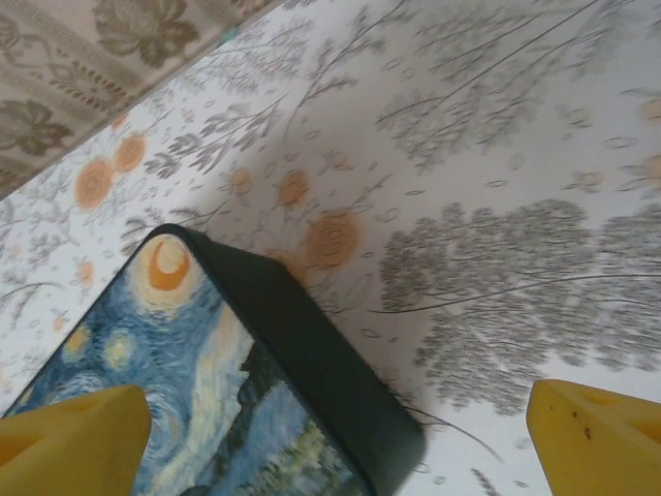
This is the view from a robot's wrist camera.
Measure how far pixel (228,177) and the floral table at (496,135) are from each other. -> That's roughly 15.1 centimetres.
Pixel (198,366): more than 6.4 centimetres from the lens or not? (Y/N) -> Y
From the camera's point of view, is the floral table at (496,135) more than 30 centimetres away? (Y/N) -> N
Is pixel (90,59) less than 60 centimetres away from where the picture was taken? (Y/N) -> Y
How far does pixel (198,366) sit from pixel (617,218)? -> Around 16.6 centimetres.
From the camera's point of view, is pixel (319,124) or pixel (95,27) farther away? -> That would be pixel (95,27).
